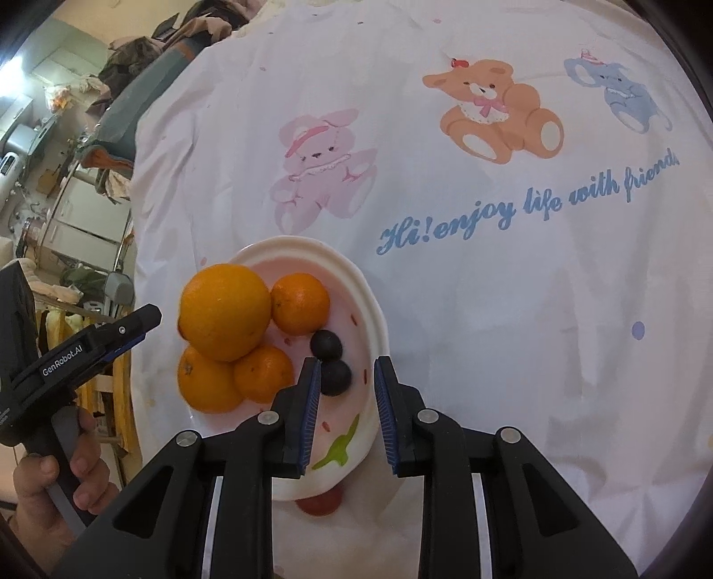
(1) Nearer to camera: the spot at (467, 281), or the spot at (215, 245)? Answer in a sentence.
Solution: That would be the spot at (467, 281).
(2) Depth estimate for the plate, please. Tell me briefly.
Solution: Estimated at 6.2 in.
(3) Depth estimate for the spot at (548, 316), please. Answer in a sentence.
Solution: The depth is 4.9 in.
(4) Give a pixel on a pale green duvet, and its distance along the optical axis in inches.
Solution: I'd need a view that shows the pale green duvet, and this one doesn't.
